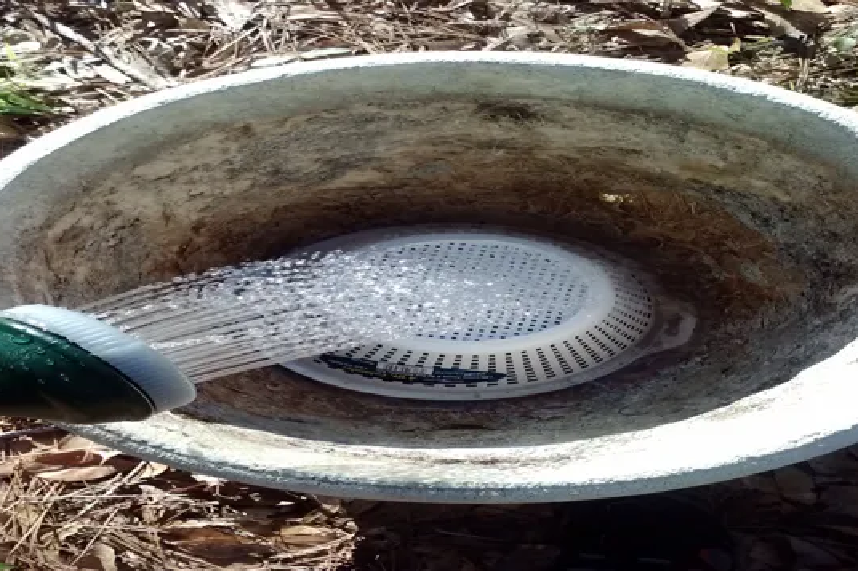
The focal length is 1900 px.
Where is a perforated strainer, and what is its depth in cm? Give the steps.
Location: (506, 339)
Edge pixels: (285, 365), (692, 317)
Span in pixels = sqrt((692 - 285)^2 + (365 - 317)^2) = 410 px
Actual span: about 23.2 cm
Depth = focal length * actual span / span in pixels = 1900 * 23.2 / 410 = 107.5 cm
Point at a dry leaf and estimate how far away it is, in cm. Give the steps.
Location: (216, 544)
Edge pixels: (167, 536), (274, 552)
Span in pixels = sqrt((274 - 167)^2 + (552 - 536)^2) = 108 px
Actual span: about 6.1 cm
Depth = focal length * actual span / span in pixels = 1900 * 6.1 / 108 = 107.3 cm
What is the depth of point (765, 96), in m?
1.056
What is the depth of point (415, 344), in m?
1.060
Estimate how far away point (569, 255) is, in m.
1.158
